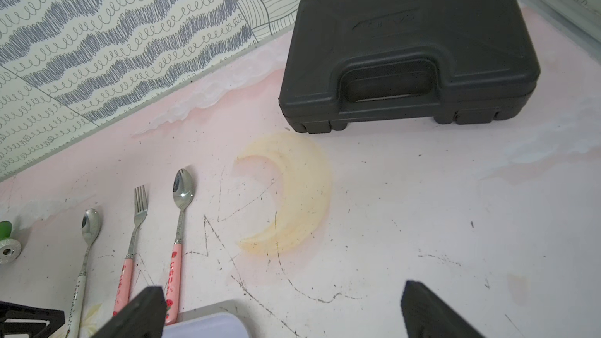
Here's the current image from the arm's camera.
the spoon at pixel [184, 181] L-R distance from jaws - left: 5.5 inches
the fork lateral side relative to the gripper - left
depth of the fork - 16.2 inches
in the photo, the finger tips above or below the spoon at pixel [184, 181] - below
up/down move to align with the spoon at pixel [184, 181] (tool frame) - down: 4.5 inches
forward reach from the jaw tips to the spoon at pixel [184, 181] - 9.9 inches
